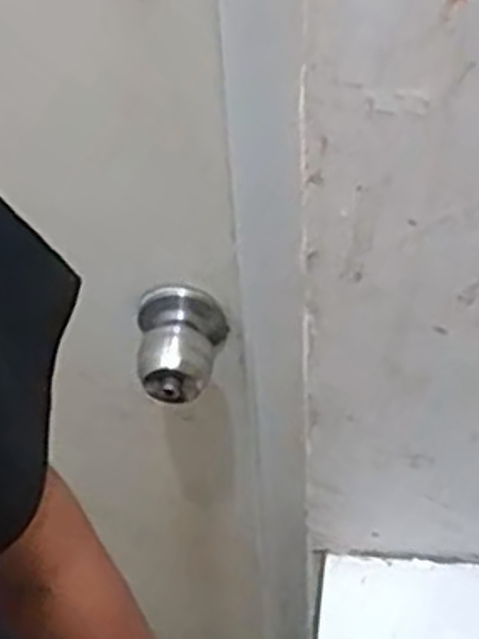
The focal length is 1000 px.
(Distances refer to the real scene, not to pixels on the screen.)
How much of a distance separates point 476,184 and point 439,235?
0.037m

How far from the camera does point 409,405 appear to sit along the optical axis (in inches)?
24.96

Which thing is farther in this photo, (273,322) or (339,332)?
(273,322)

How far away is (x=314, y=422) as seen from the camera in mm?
670

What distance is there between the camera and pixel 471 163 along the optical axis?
0.501 m

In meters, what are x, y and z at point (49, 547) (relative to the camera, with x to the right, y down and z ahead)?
(-0.078, 0.094, 0.413)

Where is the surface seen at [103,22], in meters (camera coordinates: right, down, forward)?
(-0.073, -0.162, 0.574)

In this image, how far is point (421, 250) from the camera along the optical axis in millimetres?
544

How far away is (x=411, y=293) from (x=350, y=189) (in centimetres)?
8.1

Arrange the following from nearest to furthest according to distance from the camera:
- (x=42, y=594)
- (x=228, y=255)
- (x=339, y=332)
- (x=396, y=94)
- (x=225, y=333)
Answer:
(x=42, y=594) < (x=396, y=94) < (x=339, y=332) < (x=228, y=255) < (x=225, y=333)

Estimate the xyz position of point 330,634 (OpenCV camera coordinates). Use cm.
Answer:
(6.9, 24.1, 74.6)

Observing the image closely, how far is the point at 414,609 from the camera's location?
29.69 inches

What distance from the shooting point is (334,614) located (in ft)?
2.496

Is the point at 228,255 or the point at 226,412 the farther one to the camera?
the point at 226,412

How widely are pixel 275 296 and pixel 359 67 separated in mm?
227

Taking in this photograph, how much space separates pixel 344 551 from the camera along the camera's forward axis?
0.781m

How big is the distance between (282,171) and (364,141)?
0.326 feet

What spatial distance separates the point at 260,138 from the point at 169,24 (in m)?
0.077

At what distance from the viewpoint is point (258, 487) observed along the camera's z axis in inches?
33.20

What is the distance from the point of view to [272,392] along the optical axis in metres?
0.744

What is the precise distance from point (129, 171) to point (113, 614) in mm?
311

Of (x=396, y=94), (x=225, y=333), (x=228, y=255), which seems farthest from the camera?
(x=225, y=333)
